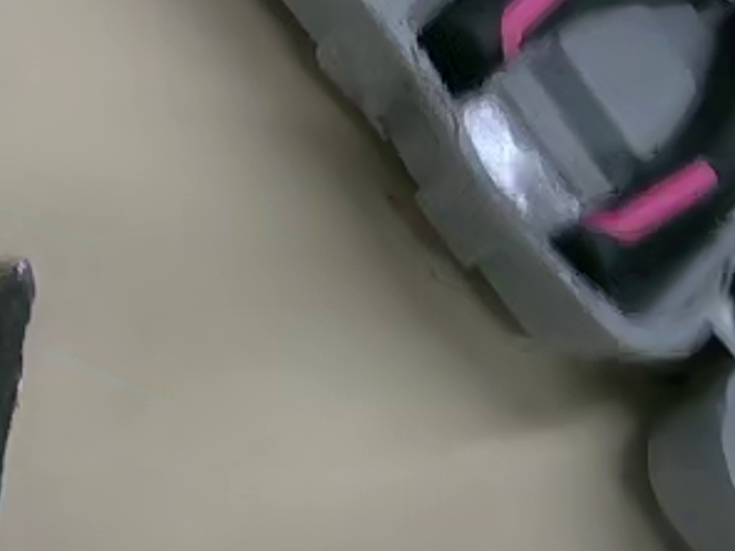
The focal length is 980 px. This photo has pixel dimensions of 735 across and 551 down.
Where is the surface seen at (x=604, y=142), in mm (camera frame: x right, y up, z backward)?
(37, 21, -153)

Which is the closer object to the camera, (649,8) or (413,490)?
(413,490)

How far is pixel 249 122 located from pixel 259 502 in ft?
0.169

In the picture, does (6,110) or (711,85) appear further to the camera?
(711,85)

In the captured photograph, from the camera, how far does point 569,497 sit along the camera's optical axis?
0.461 ft

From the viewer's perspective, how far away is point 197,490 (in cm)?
11.6

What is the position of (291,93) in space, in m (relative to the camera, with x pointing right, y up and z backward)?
(-0.011, 0.026, -0.138)

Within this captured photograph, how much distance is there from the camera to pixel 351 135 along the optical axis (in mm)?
141

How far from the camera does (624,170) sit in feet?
0.509

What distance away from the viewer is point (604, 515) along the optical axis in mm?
142

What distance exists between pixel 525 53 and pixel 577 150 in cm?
1.7

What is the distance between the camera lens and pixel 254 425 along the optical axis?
0.400ft

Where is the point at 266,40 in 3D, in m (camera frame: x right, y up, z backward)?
(-0.015, 0.034, -0.138)

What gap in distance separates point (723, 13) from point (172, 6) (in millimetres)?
104

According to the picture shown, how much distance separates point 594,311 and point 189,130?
2.46 inches

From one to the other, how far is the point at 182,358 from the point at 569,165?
6.8 cm

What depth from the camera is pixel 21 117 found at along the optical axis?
120 mm

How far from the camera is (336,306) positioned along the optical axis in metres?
0.132

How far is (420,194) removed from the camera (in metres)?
0.146

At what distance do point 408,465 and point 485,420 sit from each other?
0.047 ft
